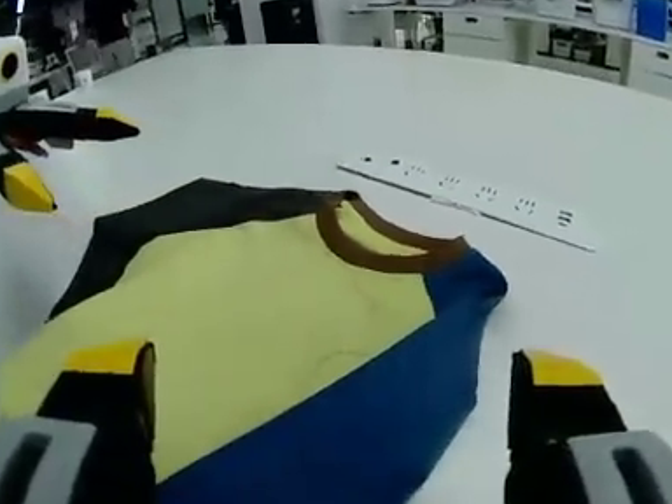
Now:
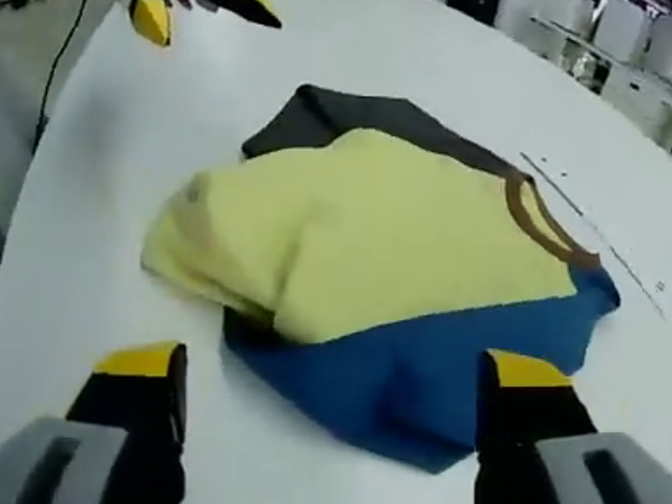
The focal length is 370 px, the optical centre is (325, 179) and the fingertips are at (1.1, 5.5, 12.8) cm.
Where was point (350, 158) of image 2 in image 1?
[144, 281]
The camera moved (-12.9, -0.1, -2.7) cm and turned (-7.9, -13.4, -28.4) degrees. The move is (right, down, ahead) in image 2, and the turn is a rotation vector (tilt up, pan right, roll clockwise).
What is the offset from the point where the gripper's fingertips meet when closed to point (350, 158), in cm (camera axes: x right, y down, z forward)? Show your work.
In image 1: (144, 281)
Lens distortion: too large to triangulate
Estimated depth ≈ 31.7 cm
Right of the camera = (x - centre x) * depth / focal length = (350 - 325) * 31.7 / 370 = 2.1 cm
Down from the camera = (y - centre y) * depth / focal length = (158 - 179) * 31.7 / 370 = -1.8 cm
Offset = (right, down, depth) - fingertips = (2.1, -1.8, 31.7) - (1.1, 5.5, 12.8) = (1.0, -7.3, 18.9) cm
Between the fingers? no
